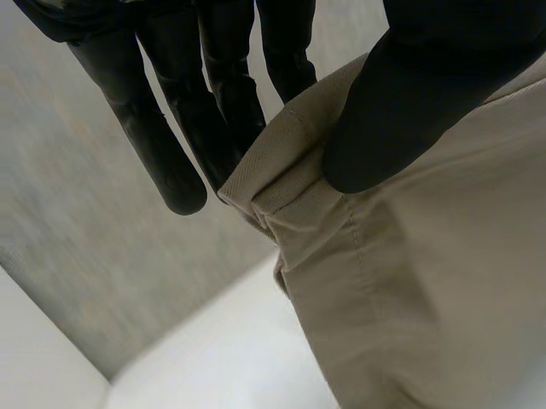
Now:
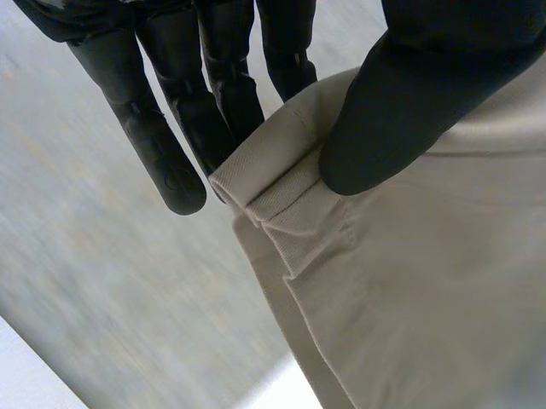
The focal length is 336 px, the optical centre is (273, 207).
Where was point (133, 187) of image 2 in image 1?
[102, 124]
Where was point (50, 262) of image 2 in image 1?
[14, 181]
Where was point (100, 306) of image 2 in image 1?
[60, 227]
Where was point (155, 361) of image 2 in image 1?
[108, 280]
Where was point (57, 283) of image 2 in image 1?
[20, 202]
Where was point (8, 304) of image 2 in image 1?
out of view
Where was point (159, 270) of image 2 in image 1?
[119, 202]
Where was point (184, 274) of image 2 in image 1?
[142, 209]
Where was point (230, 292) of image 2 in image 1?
[181, 229]
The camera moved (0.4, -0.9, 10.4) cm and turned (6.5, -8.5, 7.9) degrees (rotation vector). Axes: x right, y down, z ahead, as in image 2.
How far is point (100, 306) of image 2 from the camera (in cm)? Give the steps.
In image 1: (60, 227)
Lens distortion: small
Without the rotation = (60, 227) rotated by (-6.5, 8.5, -7.9) degrees = (128, 287)
Parallax in x = 128 − 100 = 28 px
Pixels from centre = 128 − 273 = -145 px
Depth = (focal length × move right − pixels from centre × move ahead) ÷ parallax = (336 × 0.4 − (-145) × 10.4) ÷ 28 = (134.4 − (-1508)) ÷ 28 = 1642.4 ÷ 28 = 58.7 cm
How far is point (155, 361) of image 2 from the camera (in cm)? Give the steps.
In image 1: (108, 280)
Lens distortion: small
Without the rotation = (108, 280) rotated by (-6.5, 8.5, -7.9) degrees = (175, 334)
Parallax in y = 334 − 361 = -27 px
Pixels from centre = 334 − 207 = 127 px
Depth = (focal length × move down − pixels from centre × move ahead) ÷ parallax = (336 × (-0.9) − 127 × 10.4) ÷ (-27) = (-302.4 − 1320.8) ÷ (-27) = -1623.2 ÷ (-27) = 60.1 cm
